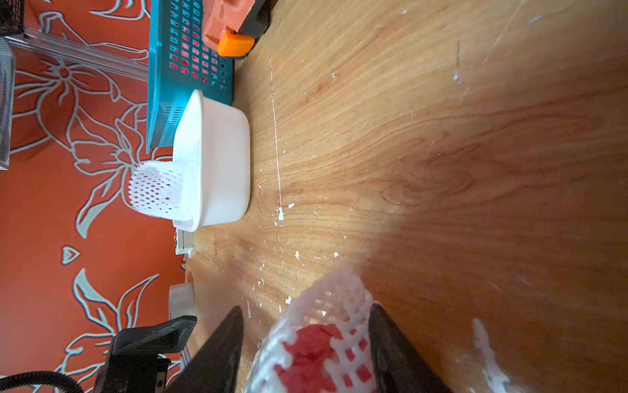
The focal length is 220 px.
Seen from the camera, the apple at (306,353) lies at a depth of 8.4 cm.
The distance from the spot at (78,177) to the apple at (306,353) is 77.6 cm.
In this image, the depth of the spot at (47,342) is roughly 52.4 cm.
The segment joining the spot at (374,308) and the spot at (226,352) has a length of 5.8 cm.
Between the spot at (374,308) and the spot at (426,237), the one lying at greater depth is the spot at (426,237).
Between the spot at (427,278) and the spot at (83,33), the lens is nearest to the spot at (427,278).
